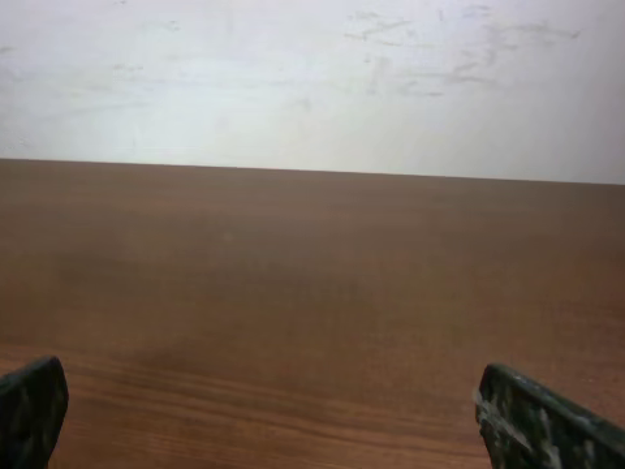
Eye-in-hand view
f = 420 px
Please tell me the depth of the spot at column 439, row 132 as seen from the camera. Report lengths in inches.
22.8 in.
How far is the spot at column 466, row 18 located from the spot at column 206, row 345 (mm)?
470 mm.
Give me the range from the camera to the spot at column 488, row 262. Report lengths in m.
0.427 m.
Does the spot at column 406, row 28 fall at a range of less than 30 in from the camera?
Yes.
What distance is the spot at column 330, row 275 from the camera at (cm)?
40.3 cm.
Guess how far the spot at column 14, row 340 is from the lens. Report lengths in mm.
320 mm.
